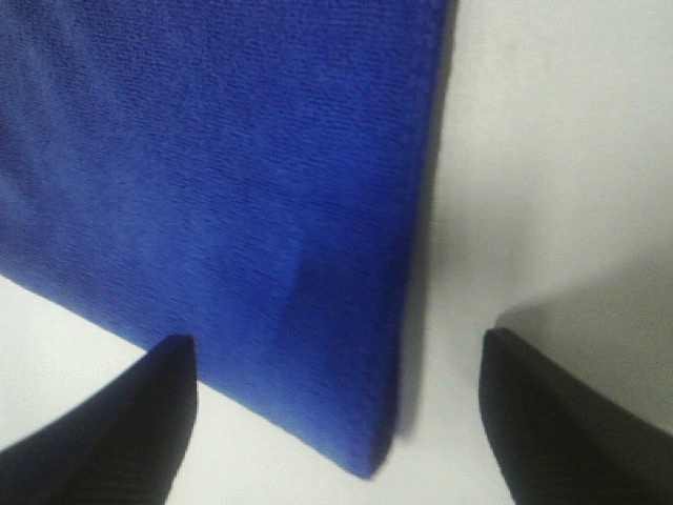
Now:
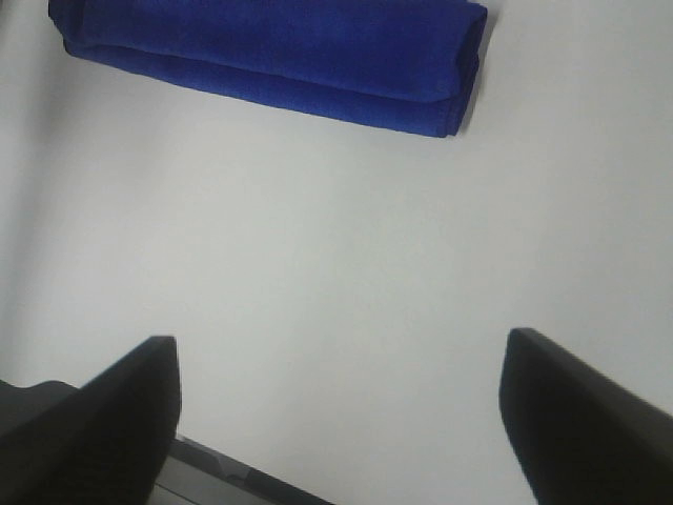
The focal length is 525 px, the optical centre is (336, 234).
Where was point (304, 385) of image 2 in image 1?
out of view
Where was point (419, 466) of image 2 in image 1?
out of view
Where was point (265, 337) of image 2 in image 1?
out of view
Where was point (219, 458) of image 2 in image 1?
out of view
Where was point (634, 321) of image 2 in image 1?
out of view
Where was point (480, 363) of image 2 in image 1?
out of view
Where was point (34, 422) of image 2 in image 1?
on the gripper
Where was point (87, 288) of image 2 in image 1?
out of view
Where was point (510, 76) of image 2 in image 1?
[454, 310]
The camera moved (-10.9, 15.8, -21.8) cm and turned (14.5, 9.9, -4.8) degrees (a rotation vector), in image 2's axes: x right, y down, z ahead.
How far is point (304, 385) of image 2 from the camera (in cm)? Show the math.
Same point in image 1: out of view, so can't triangulate
Estimated depth ≈ 39.9 cm
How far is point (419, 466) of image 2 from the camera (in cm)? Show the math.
Same point in image 1: out of view, so can't triangulate
Estimated depth ≈ 36.6 cm
